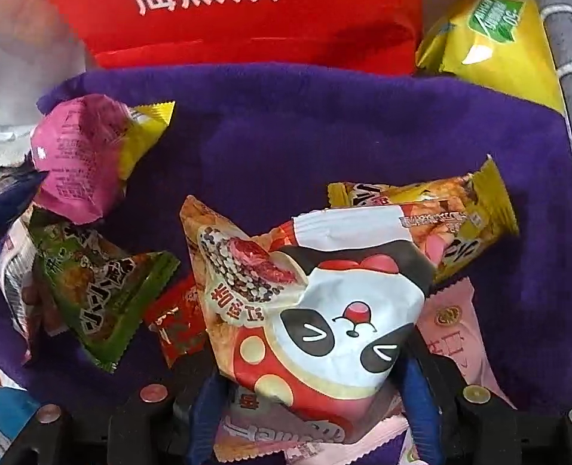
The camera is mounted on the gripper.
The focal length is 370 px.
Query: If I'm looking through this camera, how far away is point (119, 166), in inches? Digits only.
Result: 7.3
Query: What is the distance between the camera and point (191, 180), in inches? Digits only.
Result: 8.2
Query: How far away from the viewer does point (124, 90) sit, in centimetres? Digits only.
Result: 22.7
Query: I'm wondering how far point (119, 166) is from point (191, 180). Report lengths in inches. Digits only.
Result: 1.7
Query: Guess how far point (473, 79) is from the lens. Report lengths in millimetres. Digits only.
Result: 170
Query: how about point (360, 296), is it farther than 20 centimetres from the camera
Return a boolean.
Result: False
